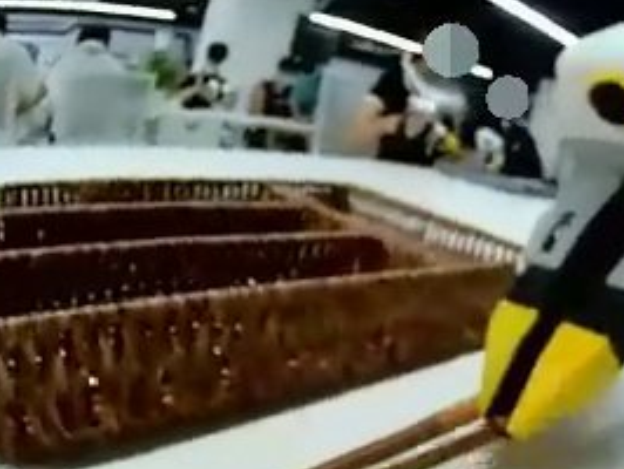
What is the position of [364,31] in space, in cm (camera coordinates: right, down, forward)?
(35.8, -185.7, 432.7)

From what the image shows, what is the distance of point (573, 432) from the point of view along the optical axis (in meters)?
0.190

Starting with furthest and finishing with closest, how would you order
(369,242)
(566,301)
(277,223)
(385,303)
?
(277,223) → (369,242) → (385,303) → (566,301)

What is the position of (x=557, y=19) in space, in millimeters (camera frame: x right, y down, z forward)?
(1981, -1986, 3740)

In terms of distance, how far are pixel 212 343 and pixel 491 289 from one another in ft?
0.553

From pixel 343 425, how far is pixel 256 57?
411.7 cm

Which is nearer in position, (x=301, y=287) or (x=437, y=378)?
(x=301, y=287)

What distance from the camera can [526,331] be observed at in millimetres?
173

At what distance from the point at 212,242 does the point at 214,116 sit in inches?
98.25

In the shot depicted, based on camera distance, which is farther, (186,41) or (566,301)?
(186,41)

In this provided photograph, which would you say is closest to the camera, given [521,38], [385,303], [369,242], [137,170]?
[385,303]

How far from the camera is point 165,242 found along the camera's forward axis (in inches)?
9.88

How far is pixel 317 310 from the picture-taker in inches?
8.12

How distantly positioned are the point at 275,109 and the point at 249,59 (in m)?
0.851

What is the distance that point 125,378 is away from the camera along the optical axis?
16.4cm

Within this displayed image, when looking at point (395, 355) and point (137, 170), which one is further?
point (137, 170)

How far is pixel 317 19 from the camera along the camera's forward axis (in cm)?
417.4

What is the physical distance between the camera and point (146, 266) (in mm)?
248

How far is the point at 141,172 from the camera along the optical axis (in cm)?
72.4

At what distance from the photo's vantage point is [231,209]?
13.94 inches

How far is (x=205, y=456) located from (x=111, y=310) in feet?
0.200

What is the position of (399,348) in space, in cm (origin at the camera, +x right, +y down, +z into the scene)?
(4.3, 5.6, 24.0)

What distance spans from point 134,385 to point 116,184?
253 mm
